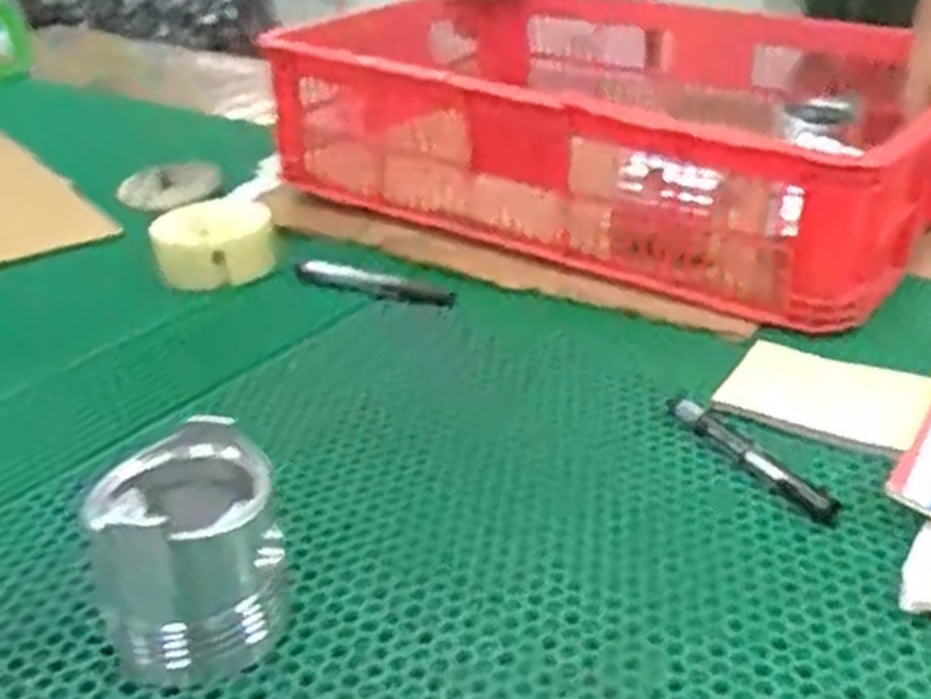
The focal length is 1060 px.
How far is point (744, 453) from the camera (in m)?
0.656
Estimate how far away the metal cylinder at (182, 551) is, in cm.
51.3
